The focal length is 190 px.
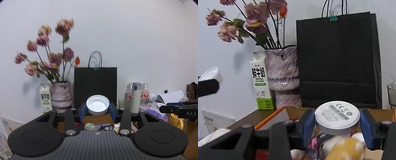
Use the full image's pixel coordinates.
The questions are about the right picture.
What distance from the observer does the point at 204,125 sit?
1.344 meters

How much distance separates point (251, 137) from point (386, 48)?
55.9cm

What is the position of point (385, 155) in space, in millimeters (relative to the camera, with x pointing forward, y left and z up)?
(61, -31, -29)

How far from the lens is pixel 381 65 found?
56.6cm

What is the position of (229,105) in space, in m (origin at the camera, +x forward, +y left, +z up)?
(1.063, 0.399, -0.148)

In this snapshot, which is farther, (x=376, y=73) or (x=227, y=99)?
(x=227, y=99)

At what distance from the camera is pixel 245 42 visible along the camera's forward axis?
85.5cm

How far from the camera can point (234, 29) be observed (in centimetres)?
60.5

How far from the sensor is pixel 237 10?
2.722 ft

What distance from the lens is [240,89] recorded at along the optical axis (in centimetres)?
96.2

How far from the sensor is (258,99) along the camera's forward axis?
754 mm

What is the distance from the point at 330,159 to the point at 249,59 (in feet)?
2.148

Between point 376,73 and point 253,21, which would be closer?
point 376,73

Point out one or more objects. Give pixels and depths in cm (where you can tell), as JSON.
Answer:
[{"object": "milk carton", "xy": [262, 80], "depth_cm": 72.3}, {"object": "white lid", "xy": [212, 75]}, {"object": "black paper bag", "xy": [338, 61], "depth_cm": 53.4}]

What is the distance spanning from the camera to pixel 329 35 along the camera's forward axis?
0.533 meters

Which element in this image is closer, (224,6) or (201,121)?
(224,6)

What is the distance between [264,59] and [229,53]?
337 mm

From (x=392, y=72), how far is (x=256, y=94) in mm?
510
